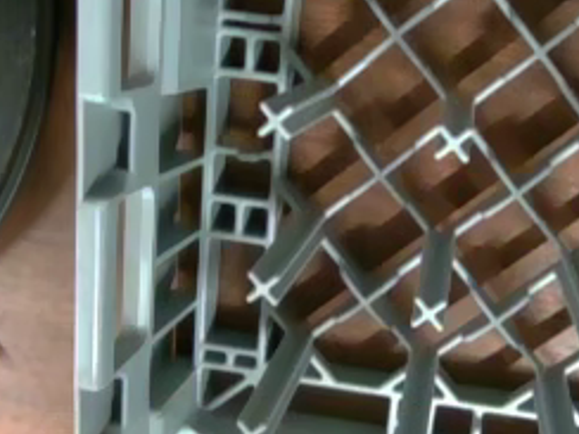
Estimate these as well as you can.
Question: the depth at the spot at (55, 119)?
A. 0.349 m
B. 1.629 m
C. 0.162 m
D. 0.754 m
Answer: A.

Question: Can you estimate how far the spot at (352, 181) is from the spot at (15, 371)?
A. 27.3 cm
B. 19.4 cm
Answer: B.

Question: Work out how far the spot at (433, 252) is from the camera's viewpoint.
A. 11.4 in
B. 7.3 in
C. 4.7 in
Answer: A.

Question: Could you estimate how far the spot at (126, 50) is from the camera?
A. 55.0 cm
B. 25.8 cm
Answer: B.

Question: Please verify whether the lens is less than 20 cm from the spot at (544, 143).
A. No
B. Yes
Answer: A.

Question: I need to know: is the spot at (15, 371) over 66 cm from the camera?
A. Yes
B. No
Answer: B.

